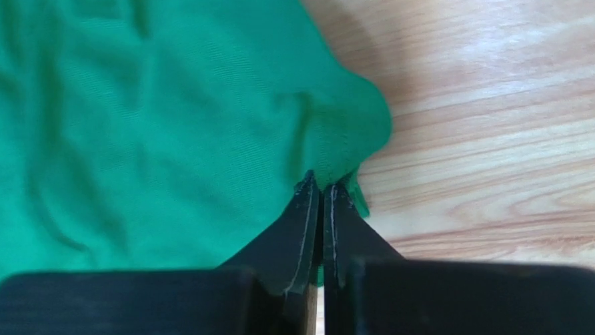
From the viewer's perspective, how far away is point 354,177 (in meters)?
0.152

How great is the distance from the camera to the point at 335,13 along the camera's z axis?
13.5cm

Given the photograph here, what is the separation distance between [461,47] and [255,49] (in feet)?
0.218

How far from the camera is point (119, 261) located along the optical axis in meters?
0.192

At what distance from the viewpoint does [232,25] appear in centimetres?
14.1

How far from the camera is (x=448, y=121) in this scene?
0.141m

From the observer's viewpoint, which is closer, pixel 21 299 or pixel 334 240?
pixel 21 299

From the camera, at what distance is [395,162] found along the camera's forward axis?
0.151 m

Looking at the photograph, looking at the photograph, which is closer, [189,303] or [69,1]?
[189,303]

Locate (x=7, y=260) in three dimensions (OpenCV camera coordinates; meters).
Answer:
(-0.135, 0.043, 0.209)

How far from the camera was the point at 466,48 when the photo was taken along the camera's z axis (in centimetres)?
13.1

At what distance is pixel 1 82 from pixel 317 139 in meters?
0.128

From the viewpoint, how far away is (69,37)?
0.158 metres

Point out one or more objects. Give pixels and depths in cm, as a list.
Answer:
- green t-shirt [100,107]: 16.6 cm

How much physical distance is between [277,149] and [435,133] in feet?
0.181

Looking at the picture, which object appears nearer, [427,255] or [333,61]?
[333,61]

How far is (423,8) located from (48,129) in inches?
5.89

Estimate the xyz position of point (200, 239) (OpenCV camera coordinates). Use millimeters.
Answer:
(-39, 29, 179)
